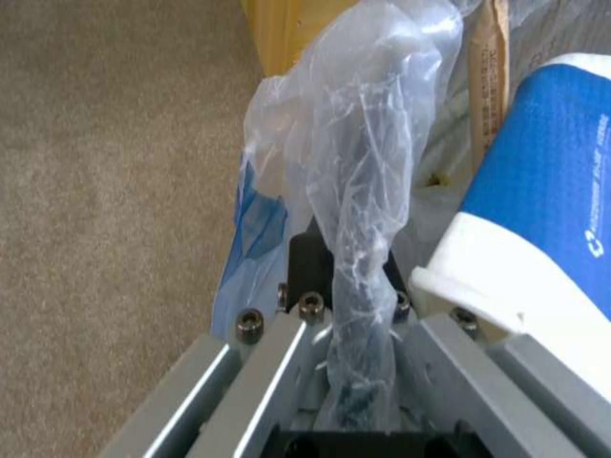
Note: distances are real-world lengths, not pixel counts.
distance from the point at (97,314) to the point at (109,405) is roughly 7.7 centimeters
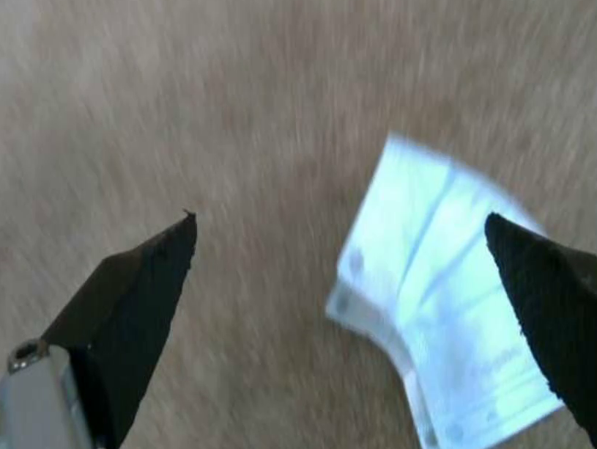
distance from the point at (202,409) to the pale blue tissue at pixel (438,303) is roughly 13.6 centimeters
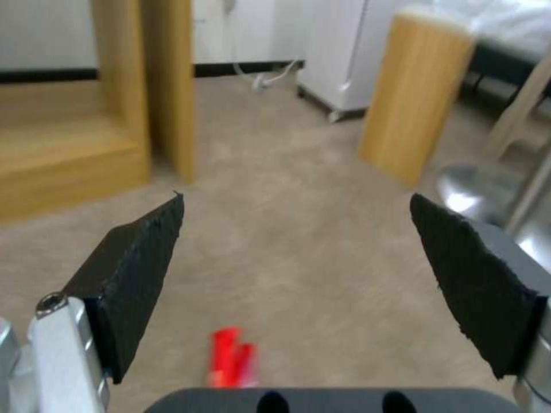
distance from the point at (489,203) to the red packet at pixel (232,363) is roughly 100.1 centimeters
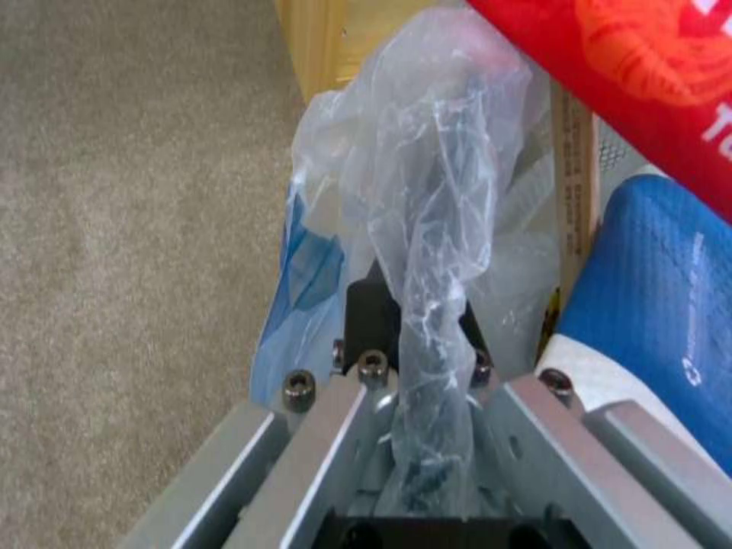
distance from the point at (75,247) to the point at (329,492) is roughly 40.1 centimeters
